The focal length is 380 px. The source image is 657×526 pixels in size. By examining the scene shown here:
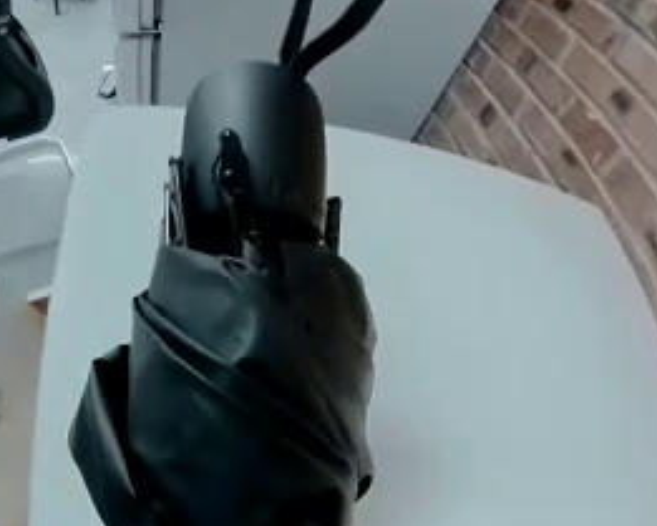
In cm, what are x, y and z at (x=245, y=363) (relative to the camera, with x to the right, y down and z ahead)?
(-1.6, 2.0, 7.2)

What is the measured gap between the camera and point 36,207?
1.006 meters

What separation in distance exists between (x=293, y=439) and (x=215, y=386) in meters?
0.021

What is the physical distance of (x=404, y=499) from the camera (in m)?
0.198

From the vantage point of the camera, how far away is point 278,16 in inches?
21.24

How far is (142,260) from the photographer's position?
8.15 inches

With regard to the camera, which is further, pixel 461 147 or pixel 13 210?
pixel 13 210

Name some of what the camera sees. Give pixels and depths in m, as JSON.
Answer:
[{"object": "umbrella", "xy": [242, 346], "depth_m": 0.073}]

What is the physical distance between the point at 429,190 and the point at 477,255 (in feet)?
0.232

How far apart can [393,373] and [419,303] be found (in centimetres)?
6.1

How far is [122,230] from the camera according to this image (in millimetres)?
213

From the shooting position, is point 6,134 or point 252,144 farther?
point 6,134

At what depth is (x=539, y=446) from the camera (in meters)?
0.262

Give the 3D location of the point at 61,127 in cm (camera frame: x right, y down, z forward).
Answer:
(-98.5, -59.0, 125.7)

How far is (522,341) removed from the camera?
307 mm

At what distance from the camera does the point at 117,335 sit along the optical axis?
174 millimetres

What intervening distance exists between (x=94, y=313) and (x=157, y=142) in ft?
0.481

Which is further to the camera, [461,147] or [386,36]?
[461,147]
